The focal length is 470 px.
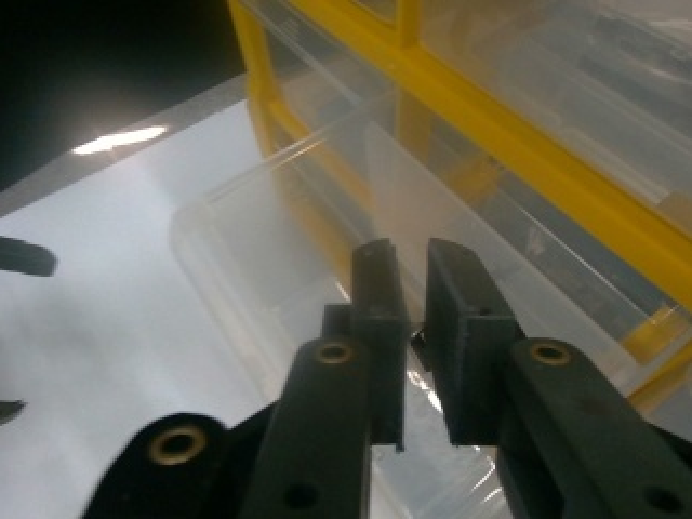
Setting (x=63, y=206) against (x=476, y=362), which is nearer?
(x=476, y=362)

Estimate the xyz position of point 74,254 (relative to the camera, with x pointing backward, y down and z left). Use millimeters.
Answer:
(-384, -4, 217)

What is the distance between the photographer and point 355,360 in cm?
7.1

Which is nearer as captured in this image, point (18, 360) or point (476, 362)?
point (476, 362)

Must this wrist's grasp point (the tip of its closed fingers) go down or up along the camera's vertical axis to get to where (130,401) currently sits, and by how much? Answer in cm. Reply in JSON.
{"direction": "down", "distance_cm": 8.8}

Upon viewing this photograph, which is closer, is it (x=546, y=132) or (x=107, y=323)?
(x=546, y=132)

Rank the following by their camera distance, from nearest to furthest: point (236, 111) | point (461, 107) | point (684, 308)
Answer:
point (684, 308) < point (461, 107) < point (236, 111)

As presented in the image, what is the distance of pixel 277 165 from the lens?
0.526ft

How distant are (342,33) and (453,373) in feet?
0.458

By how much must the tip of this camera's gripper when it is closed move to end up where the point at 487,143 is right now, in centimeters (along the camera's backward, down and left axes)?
(-2.8, -4.1, -2.9)

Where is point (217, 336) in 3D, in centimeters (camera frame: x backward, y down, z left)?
(-33.9, 5.5, 9.1)

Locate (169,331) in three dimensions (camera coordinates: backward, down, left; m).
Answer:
(-0.344, 0.052, 0.126)

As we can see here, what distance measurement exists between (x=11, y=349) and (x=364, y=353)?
36.7 centimetres

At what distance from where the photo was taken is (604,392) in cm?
6.2

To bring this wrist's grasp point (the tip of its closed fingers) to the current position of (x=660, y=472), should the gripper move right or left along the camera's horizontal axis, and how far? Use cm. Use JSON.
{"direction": "right", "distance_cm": 2.0}

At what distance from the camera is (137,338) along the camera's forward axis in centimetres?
34.3

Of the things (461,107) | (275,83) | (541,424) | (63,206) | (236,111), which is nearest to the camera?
(541,424)

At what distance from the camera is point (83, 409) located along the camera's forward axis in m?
0.318

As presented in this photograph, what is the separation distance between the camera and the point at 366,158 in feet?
0.598

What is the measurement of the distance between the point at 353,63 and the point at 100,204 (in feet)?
1.028

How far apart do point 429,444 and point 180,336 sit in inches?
7.37

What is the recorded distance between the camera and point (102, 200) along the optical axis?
16.25 inches

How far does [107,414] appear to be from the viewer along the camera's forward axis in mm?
316

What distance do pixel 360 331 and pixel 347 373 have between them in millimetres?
13

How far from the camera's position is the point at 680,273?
10.6 centimetres

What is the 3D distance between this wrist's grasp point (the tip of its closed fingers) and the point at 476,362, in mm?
37

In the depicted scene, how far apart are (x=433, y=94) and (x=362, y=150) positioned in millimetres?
38
